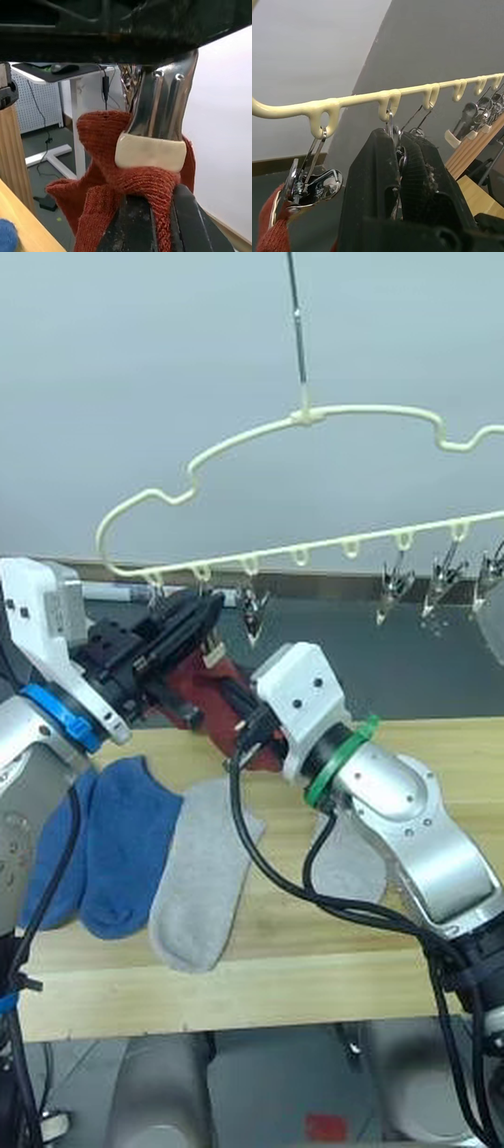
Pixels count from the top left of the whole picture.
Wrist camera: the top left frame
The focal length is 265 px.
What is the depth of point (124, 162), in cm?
8.1
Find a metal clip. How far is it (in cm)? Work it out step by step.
Position in the image: (154, 114)
Endpoints: (148, 166), (162, 66)
Size in pixels = √((162 − 148)² + (166 − 66)²) = 101 px
True size ≈ 2.9 cm
Depth = focal length × true size ÷ size in pixels = 265 × 2.9 ÷ 101 = 7.6 cm
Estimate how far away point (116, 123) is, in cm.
9.2
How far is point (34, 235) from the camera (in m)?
0.307
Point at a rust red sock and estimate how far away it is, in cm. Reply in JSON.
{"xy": [94, 226], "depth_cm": 9.8}
